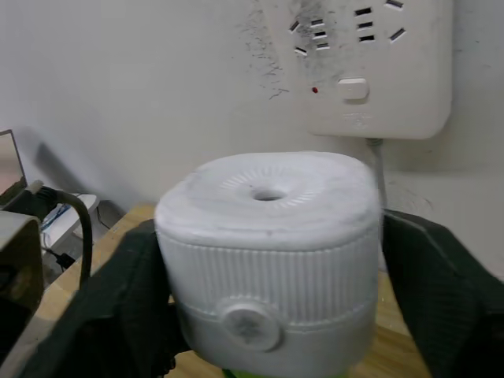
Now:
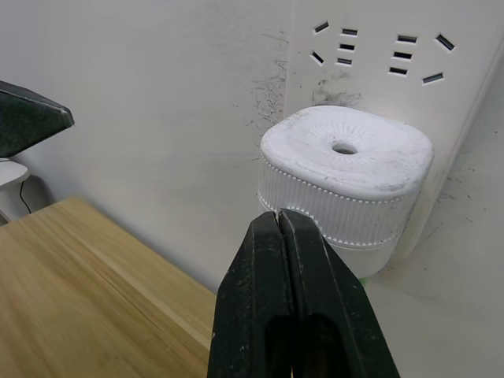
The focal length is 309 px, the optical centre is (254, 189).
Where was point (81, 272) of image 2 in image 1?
hidden
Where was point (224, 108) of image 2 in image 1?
[220, 64]
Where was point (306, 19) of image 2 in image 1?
out of view
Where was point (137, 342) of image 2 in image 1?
hidden
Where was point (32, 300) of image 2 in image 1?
hidden
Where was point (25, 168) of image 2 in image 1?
[94, 196]
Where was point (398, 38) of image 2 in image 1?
out of view
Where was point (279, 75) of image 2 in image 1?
[252, 8]
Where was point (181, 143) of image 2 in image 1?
[199, 115]
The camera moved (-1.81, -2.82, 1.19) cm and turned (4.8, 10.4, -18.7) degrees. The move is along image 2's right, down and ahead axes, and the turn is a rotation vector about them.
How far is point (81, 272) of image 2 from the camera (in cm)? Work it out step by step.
In image 1: hidden, so can't triangulate
Depth by eye: about 38.2 cm
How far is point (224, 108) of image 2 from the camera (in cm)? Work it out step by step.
In image 1: (220, 64)
Lens distortion: small
Without the rotation = (220, 64) rotated by (-4.8, -10.4, 18.7) degrees = (203, 77)
Shift in y = 77 - 108 = -31 px
Pixels from centre = 77 - 189 = -112 px
Depth = (focal length * move down - pixels from centre * move ahead) / shift = (309 * (-2.82) - (-112) * 1.19) / (-31) = (-871.38 - (-133.28)) / (-31) = -738.1 / (-31) = 23.8 cm
